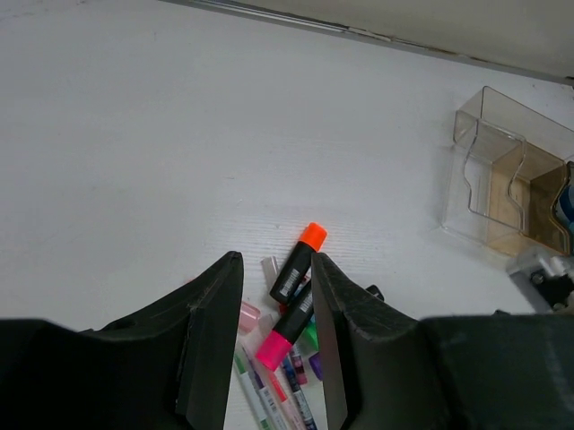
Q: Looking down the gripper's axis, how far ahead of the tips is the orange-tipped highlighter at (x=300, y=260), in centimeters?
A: Approx. 13.2 cm.
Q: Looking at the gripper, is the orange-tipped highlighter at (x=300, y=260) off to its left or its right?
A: Right.
